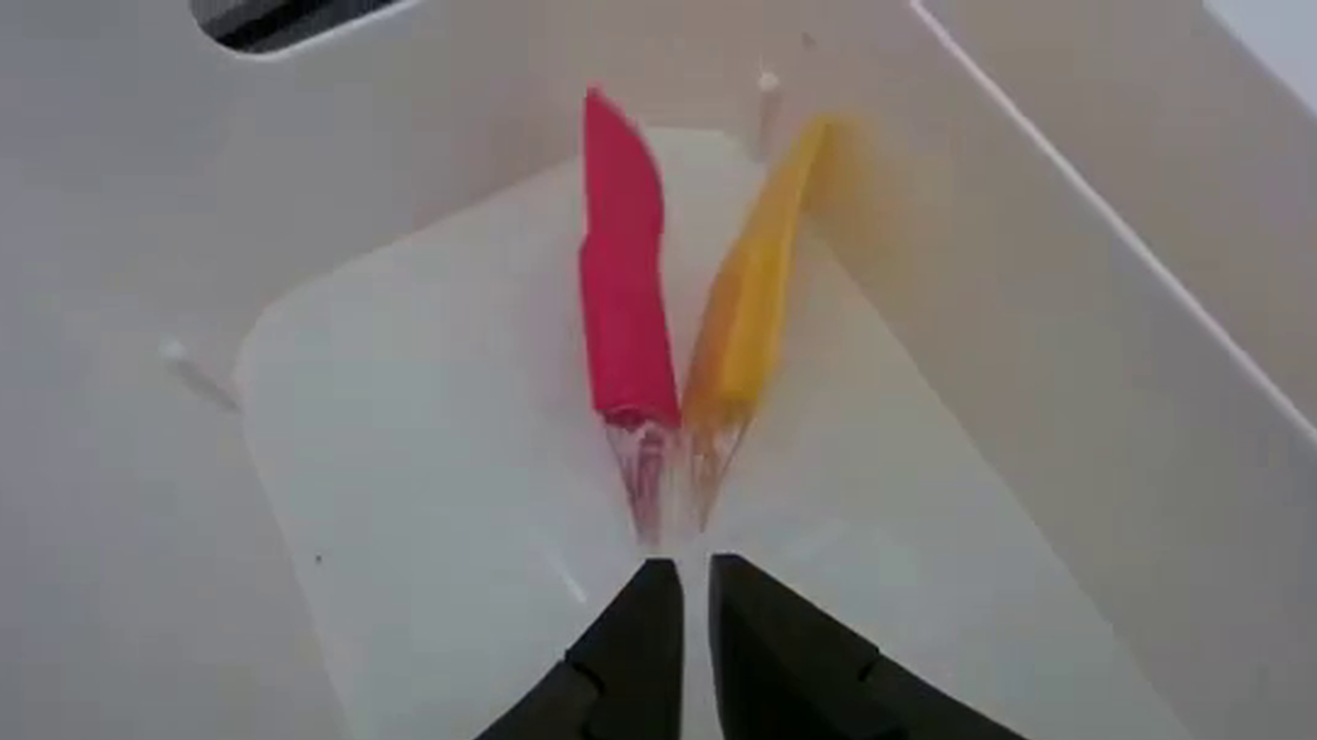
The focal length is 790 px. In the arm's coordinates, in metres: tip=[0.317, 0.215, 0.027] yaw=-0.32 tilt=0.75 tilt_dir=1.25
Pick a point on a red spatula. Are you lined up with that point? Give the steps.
Red spatula: at (636, 278)
Spot straight below the gripper: (672, 621)
Error right in the picture ≈ -0.006 m
Error up in the picture ≈ 0.056 m
Picture right, in the arm's axes = (cos(yaw), sin(yaw)) = (cos(-0.32), sin(-0.32)) = (0.949, -0.315)
Picture up, in the arm's axes = (-sin(yaw), cos(yaw)) = (0.315, 0.949)
Move = error right × picture right + error up × picture up = -0.006 × (0.949, -0.315) + 0.056 × (0.315, 0.949) = (0.012, 0.055) m
Goal = tip + move = (0.317, 0.215) + (0.012, 0.055) = (0.329, 0.270) m
Length of the move = √(0.012² + 0.055²) = 0.056 m
Lined up (within 0.02 m)? 0.056 ≥ 0.02, so no
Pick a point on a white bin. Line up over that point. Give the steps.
White bin: at (203, 300)
Spot straight below the gripper: (672, 621)
Error right in the picture ≈ -0.089 m
Error up in the picture ≈ 0.059 m
Picture right, in the arm's axes = (cos(yaw), sin(yaw)) = (cos(-0.32), sin(-0.32)) = (0.949, -0.315)
Picture up, in the arm's axes = (-sin(yaw), cos(yaw)) = (0.315, 0.949)
Move = error right × picture right + error up × picture up = -0.089 × (0.949, -0.315) + 0.059 × (0.315, 0.949) = (-0.066, 0.084) m
Goal = tip + move = (0.317, 0.215) + (-0.066, 0.084) = (0.251, 0.299) m
Length of the move = √((-0.066)² + 0.084²) = 0.107 m
Lined up before the move (within 0.02 m)? 0.107 ≥ 0.02, so no
